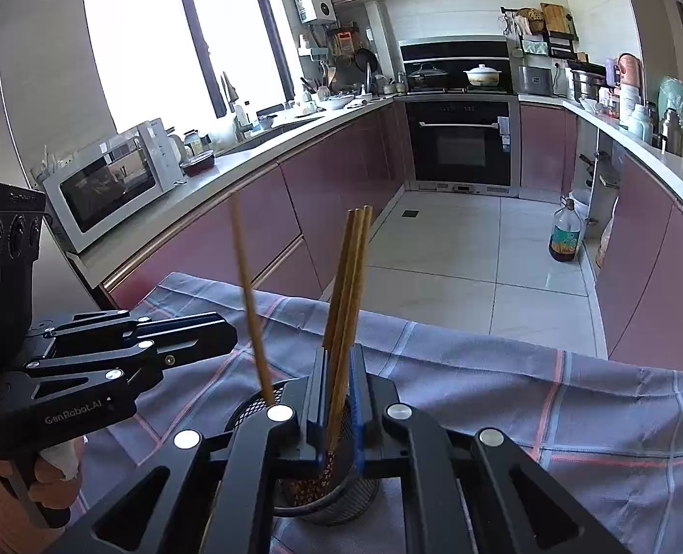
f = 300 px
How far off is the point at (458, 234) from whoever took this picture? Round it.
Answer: 1.74 meters
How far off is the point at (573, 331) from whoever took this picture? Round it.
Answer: 0.99 meters
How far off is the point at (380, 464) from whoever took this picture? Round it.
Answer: 0.06 meters
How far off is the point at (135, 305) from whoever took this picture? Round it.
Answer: 0.60 meters
